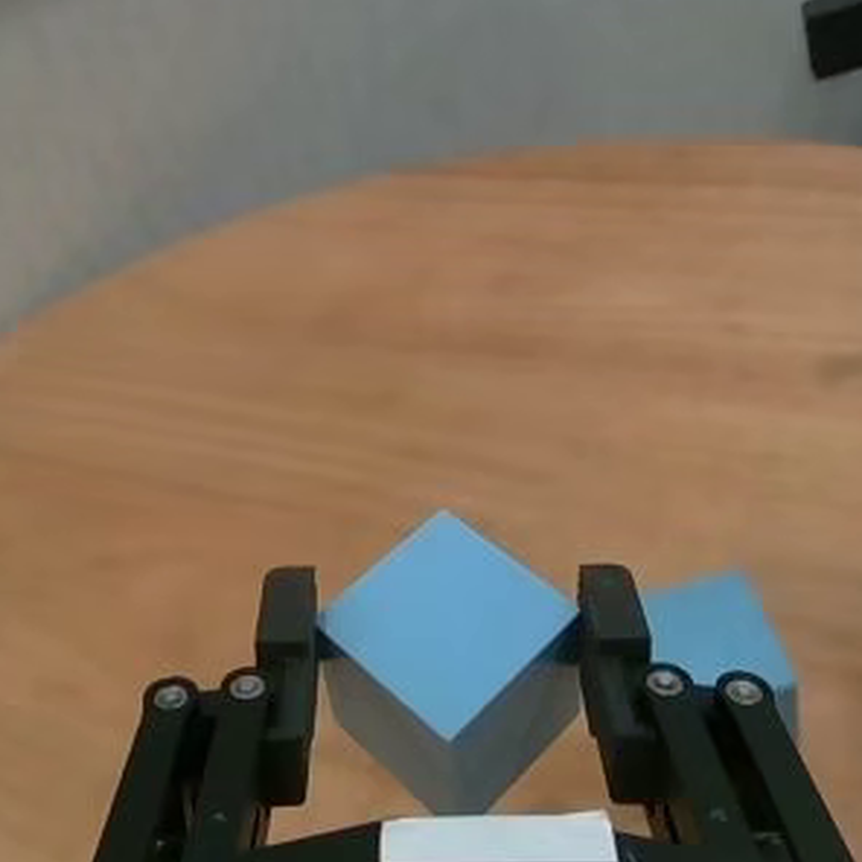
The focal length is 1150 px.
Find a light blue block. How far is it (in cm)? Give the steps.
Pixel: (712, 627)
Edges: (655, 592), (794, 672)
Size in pixels = sqrt((794 - 655)**2 + (672 - 592)**2) = 160 px
Real size ~ 3.1 cm
Depth = focal length * real size / size in pixels = 1150 * 3.1 / 160 = 22.3 cm
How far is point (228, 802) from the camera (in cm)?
12.6
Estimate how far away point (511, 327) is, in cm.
41.9
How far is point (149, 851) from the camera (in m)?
0.122
